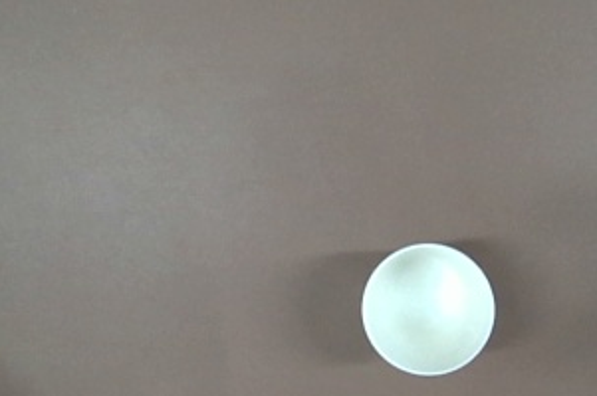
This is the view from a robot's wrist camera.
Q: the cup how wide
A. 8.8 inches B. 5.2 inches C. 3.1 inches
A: C. 3.1 inches
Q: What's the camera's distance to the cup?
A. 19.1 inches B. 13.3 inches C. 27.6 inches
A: A. 19.1 inches
